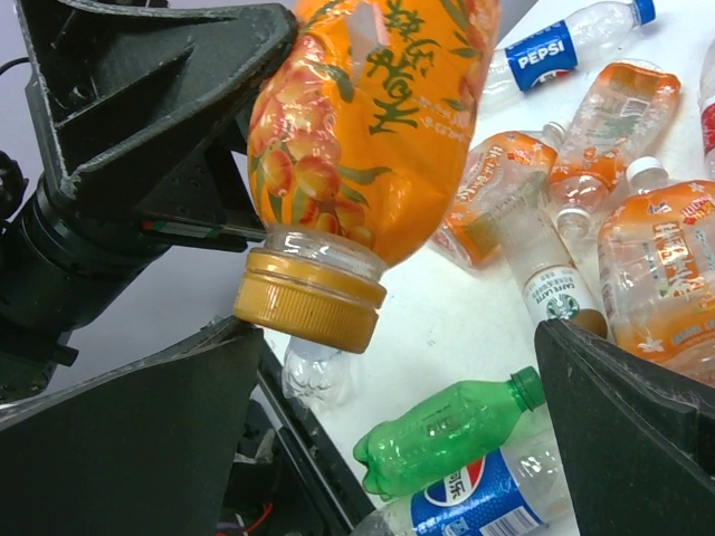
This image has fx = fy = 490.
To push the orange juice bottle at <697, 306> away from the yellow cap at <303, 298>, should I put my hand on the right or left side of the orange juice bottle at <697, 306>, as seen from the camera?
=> Left.
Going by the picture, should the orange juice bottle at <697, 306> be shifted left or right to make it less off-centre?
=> Left.
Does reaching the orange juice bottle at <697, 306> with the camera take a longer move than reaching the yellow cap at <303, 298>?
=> Yes.
